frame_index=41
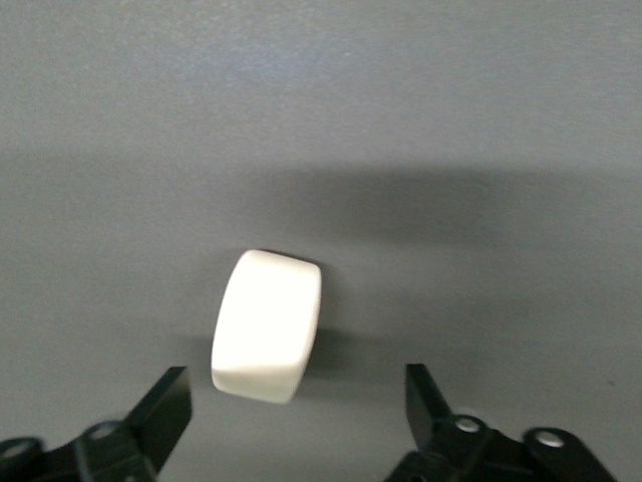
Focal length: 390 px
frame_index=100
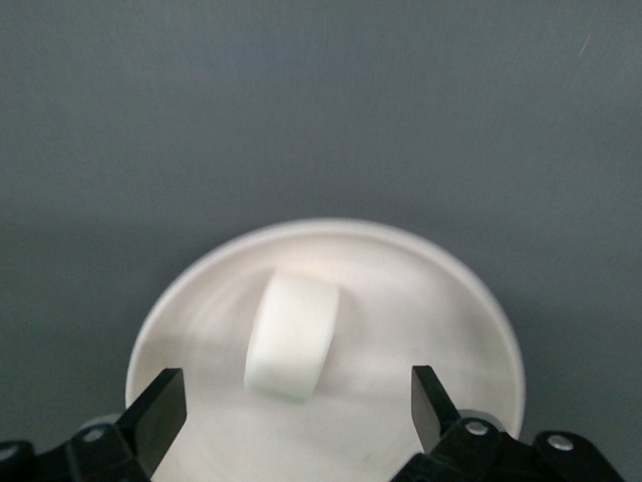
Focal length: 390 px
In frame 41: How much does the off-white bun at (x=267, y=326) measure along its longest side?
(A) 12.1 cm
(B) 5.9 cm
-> B
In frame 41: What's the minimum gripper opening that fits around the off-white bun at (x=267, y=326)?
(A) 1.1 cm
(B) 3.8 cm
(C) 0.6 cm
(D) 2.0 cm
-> B
